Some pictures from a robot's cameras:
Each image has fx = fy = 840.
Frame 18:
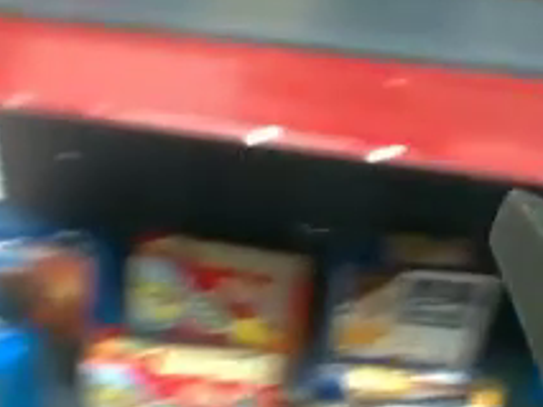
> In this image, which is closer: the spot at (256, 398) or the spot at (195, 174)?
spot at (256, 398)
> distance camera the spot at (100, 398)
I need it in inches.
25.5
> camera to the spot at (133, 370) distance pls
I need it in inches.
24.7
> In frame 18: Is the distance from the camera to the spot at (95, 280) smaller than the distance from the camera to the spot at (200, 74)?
no
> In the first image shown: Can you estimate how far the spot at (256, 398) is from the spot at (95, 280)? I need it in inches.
6.6
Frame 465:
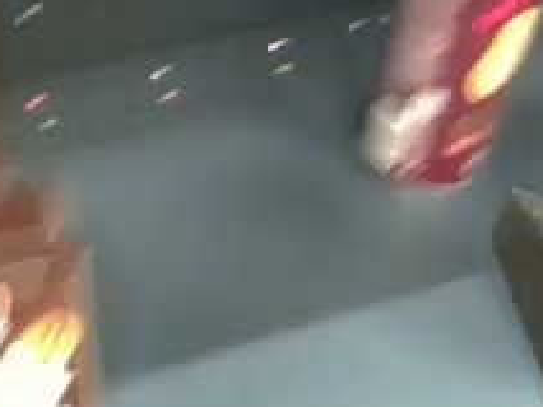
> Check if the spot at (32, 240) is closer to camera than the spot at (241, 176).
yes
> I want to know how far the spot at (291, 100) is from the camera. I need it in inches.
21.0
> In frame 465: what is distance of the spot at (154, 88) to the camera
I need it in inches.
19.1
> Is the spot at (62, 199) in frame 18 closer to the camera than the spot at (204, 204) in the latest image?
no
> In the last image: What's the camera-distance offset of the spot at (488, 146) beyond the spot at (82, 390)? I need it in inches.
10.1
